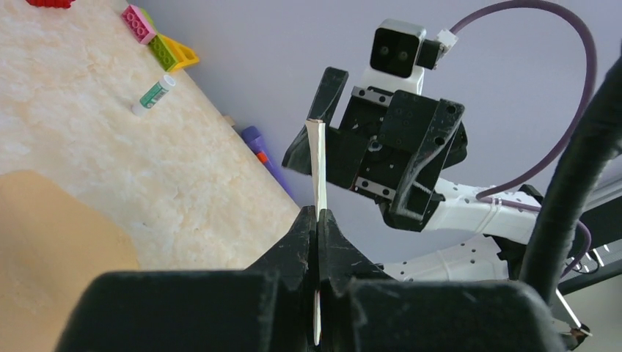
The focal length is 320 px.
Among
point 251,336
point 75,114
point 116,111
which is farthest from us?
point 116,111

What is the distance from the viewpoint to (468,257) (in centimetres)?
50.0

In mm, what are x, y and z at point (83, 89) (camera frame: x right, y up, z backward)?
(-324, 120, -435)

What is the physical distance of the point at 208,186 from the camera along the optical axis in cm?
54.8

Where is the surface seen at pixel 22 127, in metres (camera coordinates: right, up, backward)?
(-0.319, 0.053, -0.340)

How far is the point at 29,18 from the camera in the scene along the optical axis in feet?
1.40

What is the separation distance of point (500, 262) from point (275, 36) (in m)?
0.63

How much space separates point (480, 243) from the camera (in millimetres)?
508

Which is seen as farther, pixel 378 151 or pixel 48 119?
pixel 48 119

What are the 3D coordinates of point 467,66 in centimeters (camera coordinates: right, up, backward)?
(33.0, 23.9, -68.7)

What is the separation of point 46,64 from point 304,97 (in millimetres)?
480

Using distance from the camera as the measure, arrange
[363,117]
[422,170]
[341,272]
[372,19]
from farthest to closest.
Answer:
[372,19]
[363,117]
[422,170]
[341,272]

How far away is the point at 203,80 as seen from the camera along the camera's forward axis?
77.0 centimetres

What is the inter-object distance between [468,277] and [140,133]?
0.55 metres

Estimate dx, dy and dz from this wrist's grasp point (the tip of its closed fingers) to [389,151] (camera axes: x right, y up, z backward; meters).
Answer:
(0.064, 0.041, -0.128)

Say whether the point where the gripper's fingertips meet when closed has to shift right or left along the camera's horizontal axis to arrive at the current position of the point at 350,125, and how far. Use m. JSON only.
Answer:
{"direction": "right", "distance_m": 0.032}

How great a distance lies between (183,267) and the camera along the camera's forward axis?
16.28 inches

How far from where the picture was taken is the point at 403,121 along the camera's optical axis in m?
0.27

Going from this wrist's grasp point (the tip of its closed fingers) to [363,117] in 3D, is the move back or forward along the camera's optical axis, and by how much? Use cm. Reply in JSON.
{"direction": "forward", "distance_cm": 15.2}

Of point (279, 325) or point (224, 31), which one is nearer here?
point (279, 325)

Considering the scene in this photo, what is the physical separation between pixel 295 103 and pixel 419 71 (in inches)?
19.91

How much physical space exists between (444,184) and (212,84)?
1.963ft

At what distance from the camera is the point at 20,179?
31.1 centimetres

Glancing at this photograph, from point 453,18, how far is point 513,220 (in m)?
0.46

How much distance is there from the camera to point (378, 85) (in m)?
0.30

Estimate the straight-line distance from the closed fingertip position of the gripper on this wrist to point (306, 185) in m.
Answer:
0.70
